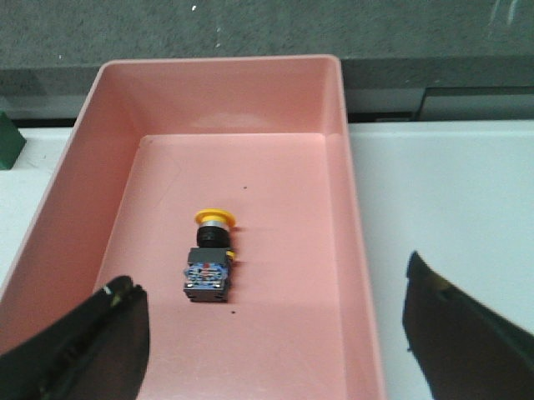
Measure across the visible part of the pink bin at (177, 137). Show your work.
Physical size ≈ 23.4 cm
Edges: (32, 227), (360, 227)
Size in pixels = 360 − 32 = 328 px
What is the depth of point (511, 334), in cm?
7.8
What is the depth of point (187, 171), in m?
0.45
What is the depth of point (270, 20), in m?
0.46
